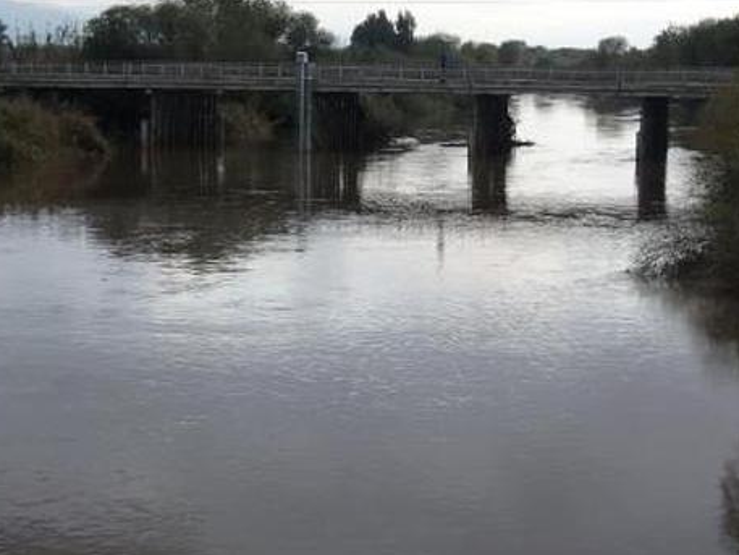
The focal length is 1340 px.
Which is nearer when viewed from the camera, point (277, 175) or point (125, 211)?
point (125, 211)

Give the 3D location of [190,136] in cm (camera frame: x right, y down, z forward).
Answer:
(-1018, -798, 7605)

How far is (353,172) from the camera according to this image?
60.1 m

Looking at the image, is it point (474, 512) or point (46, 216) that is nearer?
point (474, 512)

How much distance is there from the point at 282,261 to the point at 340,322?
772 cm

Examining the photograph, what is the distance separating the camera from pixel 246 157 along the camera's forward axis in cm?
6858

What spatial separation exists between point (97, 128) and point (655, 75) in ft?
99.4

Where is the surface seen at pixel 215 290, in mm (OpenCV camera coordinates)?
(-2975, 250, 25951)

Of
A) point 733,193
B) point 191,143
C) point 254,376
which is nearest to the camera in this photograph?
point 254,376

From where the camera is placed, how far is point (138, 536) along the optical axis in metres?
12.8

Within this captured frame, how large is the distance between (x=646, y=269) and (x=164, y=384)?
46.3 feet

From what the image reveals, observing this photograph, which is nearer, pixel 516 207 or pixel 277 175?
pixel 516 207

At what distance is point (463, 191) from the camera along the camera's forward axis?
5056 centimetres

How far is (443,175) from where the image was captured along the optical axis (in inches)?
2322

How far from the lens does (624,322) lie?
23487mm

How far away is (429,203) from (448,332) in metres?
23.8

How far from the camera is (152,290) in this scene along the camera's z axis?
1017 inches

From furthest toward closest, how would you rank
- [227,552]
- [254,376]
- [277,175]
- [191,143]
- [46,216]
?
[191,143] → [277,175] → [46,216] → [254,376] → [227,552]

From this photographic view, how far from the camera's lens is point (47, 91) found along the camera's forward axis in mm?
74656

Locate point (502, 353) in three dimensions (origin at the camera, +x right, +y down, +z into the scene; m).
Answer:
(2.06, 1.18, 20.85)

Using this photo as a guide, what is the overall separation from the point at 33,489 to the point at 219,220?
82.8 feet

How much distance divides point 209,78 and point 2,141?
14905 mm

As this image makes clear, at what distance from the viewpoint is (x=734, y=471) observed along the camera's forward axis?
50.2 ft
